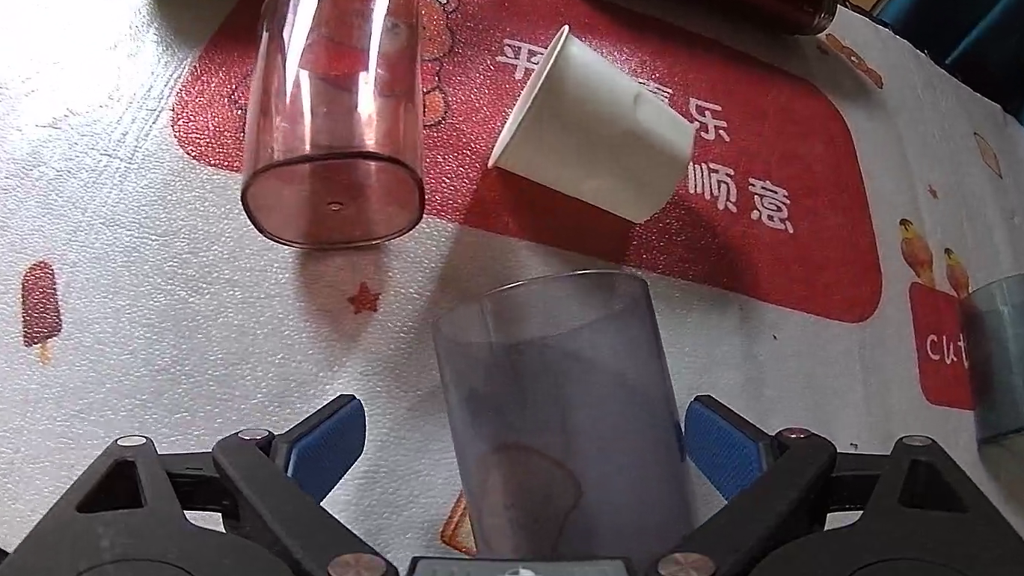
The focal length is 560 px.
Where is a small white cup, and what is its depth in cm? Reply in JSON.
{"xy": [586, 129], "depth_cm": 19.1}
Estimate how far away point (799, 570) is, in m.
0.055
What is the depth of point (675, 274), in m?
0.236
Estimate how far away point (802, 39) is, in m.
0.354
